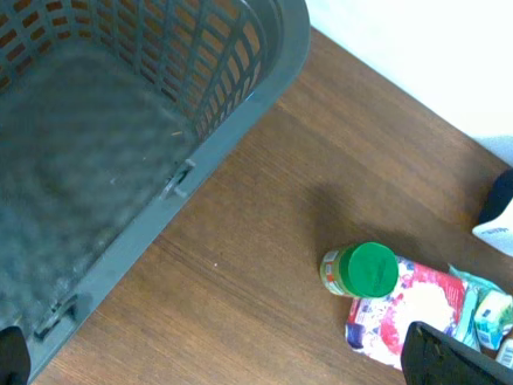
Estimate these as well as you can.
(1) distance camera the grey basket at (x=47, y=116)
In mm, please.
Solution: 468 mm
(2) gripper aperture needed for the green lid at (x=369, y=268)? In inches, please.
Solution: 2.8 in
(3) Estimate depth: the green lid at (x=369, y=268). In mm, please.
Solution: 449 mm
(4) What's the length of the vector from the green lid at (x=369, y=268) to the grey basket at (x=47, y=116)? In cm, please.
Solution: 43.4 cm
